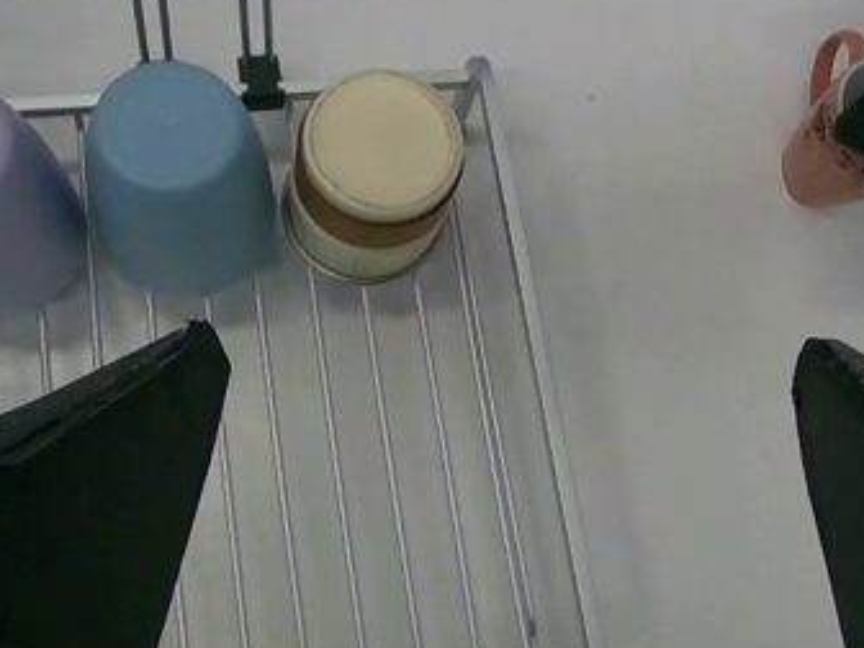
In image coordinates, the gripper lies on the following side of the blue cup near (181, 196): right.
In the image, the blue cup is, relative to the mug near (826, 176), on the left.
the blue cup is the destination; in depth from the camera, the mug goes closer
